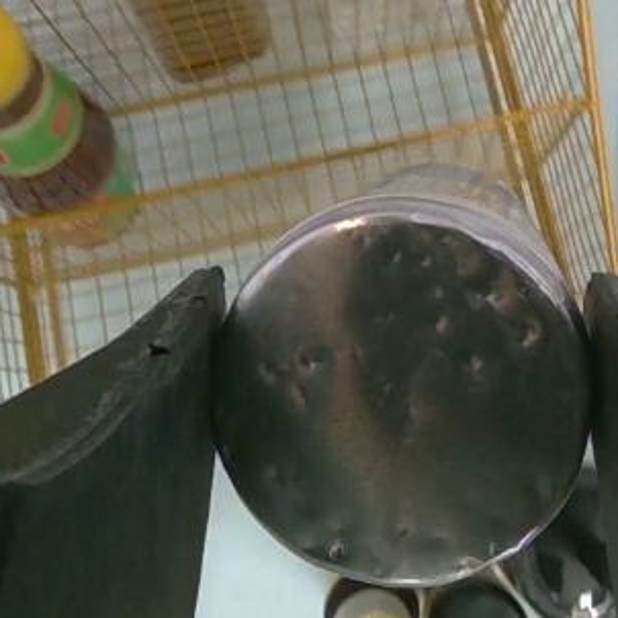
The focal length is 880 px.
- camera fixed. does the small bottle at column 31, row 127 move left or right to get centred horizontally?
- right
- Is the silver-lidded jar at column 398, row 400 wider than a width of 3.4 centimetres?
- yes
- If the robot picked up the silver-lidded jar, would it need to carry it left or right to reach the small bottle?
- left
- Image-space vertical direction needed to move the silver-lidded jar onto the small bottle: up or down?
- up
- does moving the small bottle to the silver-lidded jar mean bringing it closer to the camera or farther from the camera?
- closer
